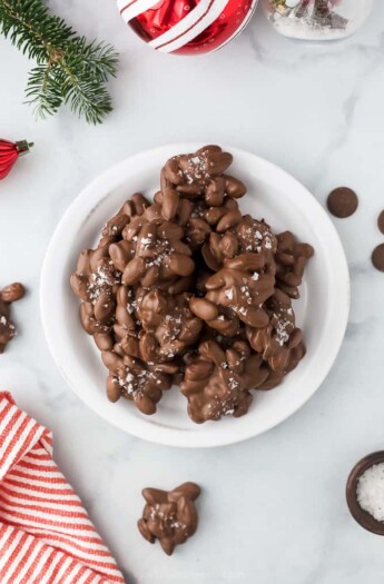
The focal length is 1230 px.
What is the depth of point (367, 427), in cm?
87.9
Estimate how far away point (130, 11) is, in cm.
78.0
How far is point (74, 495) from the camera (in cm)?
88.7
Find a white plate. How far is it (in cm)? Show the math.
Position in the image: (173, 406)
Edge pixels: (41, 310), (348, 288)
Span in pixels = sqrt((348 - 41)^2 + (310 - 288)^2) = 308 px
Real span: about 21.5 cm
Depth = focal length * real span / span in pixels = 1230 * 21.5 / 308 = 85.9 cm
